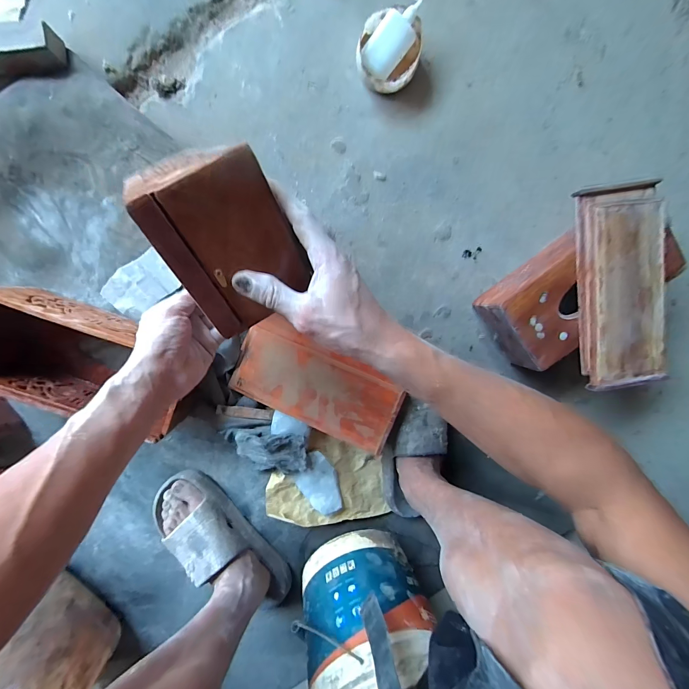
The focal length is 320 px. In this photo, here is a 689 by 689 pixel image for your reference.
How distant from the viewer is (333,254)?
0.259 m

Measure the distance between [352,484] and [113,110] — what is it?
2.149ft

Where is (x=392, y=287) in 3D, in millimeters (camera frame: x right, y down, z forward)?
(80, -94, 537)

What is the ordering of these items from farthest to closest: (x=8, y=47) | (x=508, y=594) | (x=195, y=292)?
(x=8, y=47) > (x=195, y=292) > (x=508, y=594)

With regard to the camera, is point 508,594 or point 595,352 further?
point 595,352

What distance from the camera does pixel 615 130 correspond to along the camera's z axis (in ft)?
1.718

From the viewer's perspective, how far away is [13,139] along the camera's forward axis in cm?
43.5

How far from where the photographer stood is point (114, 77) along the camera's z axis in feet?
1.534

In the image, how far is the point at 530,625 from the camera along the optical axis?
17.4 centimetres

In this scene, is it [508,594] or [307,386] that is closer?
[508,594]

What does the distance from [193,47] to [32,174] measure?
0.293m

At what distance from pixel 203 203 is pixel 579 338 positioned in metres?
0.508

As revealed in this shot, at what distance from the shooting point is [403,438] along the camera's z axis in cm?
48.3

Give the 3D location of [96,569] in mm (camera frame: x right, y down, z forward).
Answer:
(-416, 378, 545)

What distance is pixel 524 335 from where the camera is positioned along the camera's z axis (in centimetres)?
46.2

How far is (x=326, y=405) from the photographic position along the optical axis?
19.17 inches

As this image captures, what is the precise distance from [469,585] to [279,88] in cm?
64.0

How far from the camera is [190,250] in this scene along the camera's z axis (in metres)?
0.238

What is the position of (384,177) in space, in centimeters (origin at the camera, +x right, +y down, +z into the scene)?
(6.3, -26.7, 51.7)

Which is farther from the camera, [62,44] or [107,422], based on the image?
[62,44]

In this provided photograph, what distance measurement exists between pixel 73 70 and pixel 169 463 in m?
0.586

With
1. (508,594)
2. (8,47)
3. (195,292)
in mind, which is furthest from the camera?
(8,47)

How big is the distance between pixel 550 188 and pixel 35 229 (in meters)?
0.787
